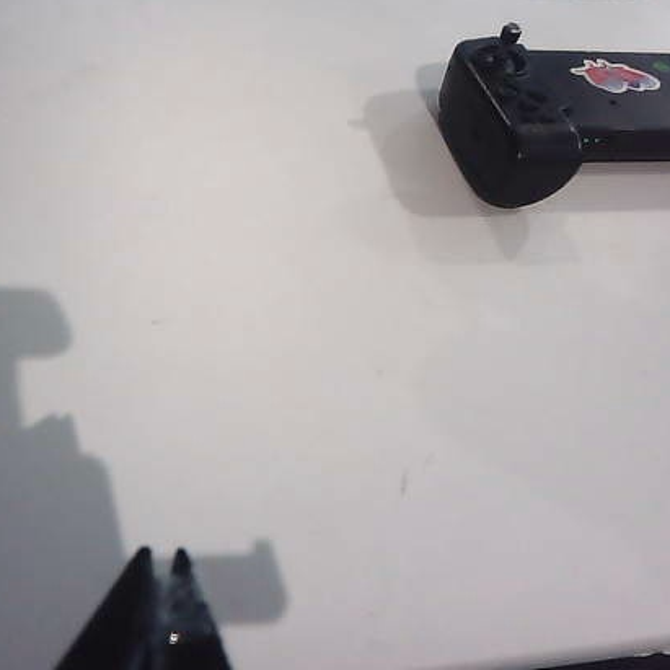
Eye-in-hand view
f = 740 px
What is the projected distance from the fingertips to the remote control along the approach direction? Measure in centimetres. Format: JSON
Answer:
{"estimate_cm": 29.0}
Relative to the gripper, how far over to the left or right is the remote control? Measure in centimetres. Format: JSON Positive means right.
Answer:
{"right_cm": 15.0}
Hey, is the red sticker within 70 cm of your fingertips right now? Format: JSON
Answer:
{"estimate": true}
